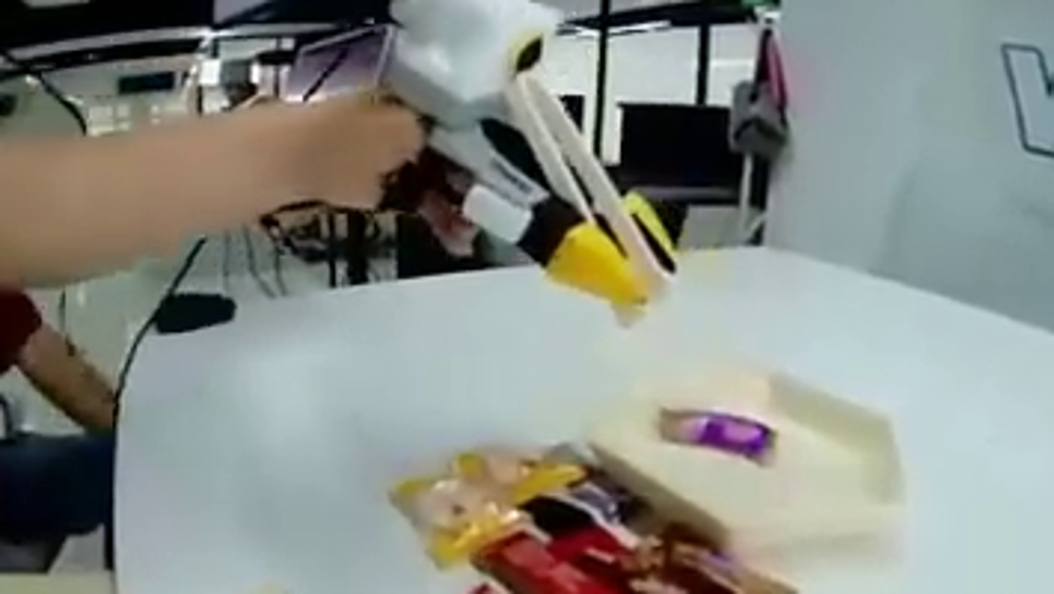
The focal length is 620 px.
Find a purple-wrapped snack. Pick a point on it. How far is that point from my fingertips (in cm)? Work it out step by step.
Where the fingertips would meet: at (595, 591), depth: about 12.8 cm
Purple-wrapped snack: at (717, 438), depth: about 41.1 cm
Ahead = object depth - fingertip depth = 41.1 - 12.8 = 28.3 cm
Right of the fingertips: about 10.7 cm
Down from the fingertips: about 1.3 cm
Distance = sqrt(ahead^2 + right^2 + down^2) = sqrt(28.3^2 + 10.7^2 + 1.3^2) = 30.3 cm
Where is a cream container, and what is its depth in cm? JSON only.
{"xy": [767, 476], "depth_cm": 38.1}
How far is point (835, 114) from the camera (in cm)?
242.3
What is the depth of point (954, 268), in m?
2.190
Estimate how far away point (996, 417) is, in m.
0.477
